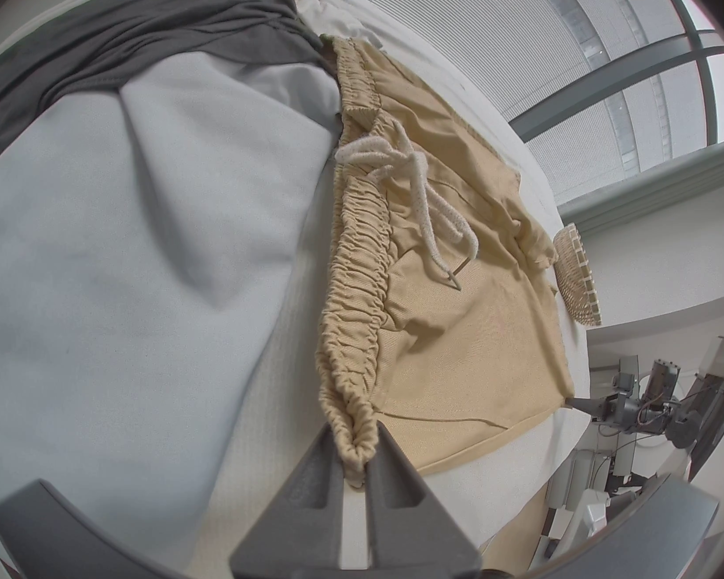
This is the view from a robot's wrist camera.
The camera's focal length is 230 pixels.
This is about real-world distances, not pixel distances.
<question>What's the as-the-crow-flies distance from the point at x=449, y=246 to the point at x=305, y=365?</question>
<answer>14.7 cm.</answer>
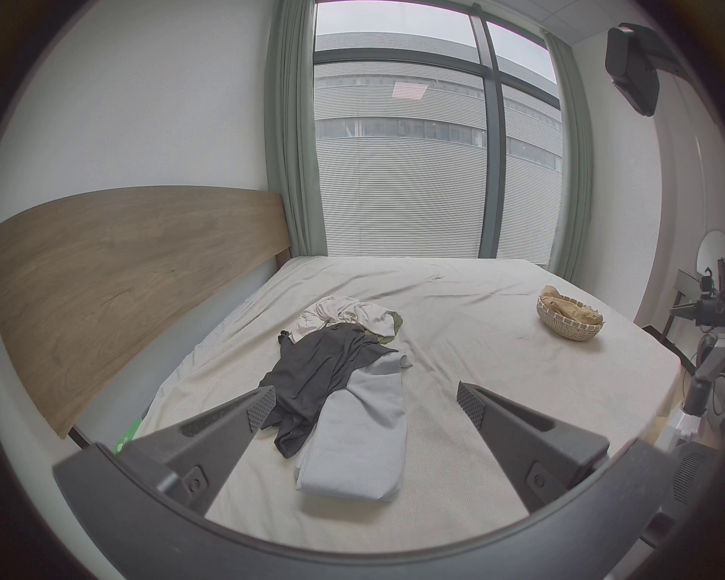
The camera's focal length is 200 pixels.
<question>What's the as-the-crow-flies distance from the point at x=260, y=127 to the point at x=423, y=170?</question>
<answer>119.4 cm.</answer>
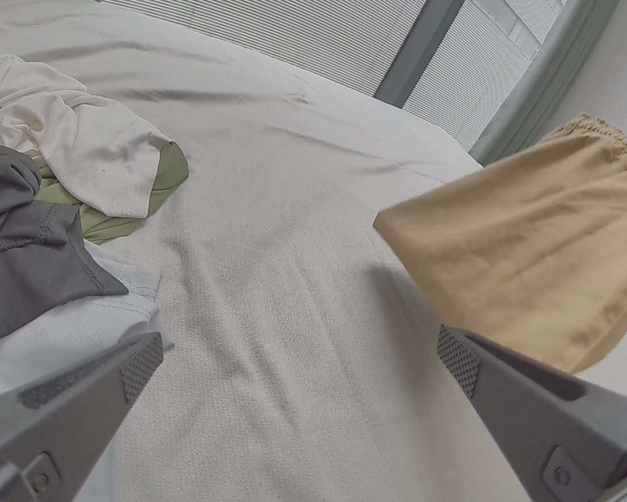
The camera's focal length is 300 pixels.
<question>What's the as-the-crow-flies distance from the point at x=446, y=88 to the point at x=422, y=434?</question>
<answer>157.8 cm.</answer>
